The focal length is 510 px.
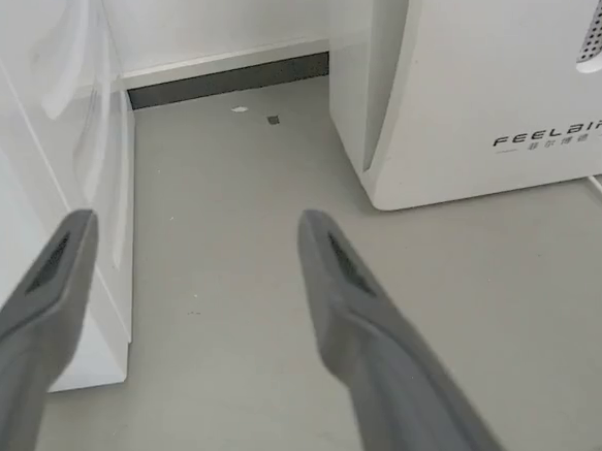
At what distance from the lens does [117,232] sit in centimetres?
54.0

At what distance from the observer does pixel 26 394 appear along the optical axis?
0.217 ft

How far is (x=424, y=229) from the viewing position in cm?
63.6

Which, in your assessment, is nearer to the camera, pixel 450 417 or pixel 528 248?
pixel 450 417

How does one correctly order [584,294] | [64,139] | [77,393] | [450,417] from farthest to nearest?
[584,294]
[77,393]
[64,139]
[450,417]

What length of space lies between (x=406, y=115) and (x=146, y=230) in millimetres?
345

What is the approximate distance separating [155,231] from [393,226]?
0.294m

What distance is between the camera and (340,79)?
636 millimetres

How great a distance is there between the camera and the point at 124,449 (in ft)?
1.502

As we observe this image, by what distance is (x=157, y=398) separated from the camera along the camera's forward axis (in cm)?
49.1

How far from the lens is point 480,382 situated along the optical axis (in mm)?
512

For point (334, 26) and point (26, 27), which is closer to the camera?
point (26, 27)

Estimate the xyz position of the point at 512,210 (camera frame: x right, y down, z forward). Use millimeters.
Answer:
(238, -19, 651)

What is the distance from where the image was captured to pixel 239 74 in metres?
0.827

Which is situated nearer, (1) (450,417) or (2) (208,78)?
(1) (450,417)

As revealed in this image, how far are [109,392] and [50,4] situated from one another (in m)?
0.375

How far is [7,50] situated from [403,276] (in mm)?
452

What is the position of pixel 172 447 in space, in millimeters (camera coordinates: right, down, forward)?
(-117, 204, 462)

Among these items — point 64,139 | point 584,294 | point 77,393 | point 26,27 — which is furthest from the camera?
point 584,294

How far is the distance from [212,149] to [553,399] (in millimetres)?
507

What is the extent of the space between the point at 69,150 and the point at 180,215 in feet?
0.882

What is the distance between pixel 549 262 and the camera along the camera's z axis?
0.600m

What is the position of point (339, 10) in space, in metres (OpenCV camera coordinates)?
(0.042, -0.242, 0.582)
